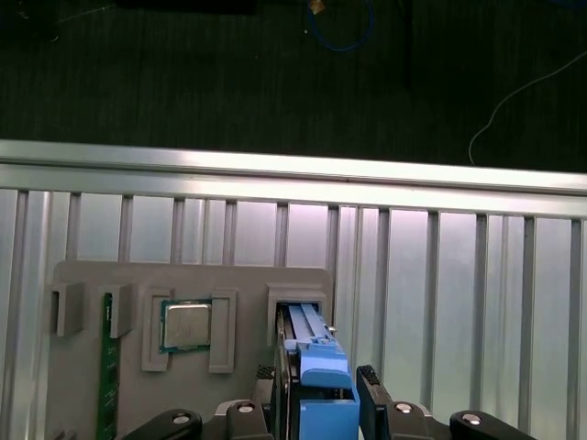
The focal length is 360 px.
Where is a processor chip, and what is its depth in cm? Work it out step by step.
Pixel: (184, 318)
Opposite edges: (185, 301), (185, 350)
Size in pixels = 350 − 301 = 49 px
Physical size ≈ 3.6 cm
Distance from the camera = focal length × physical size ÷ size in pixels = 360 × 3.6 ÷ 49 = 26.4 cm
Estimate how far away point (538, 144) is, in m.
1.138
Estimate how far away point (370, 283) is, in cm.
28.2
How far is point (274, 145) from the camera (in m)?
1.082
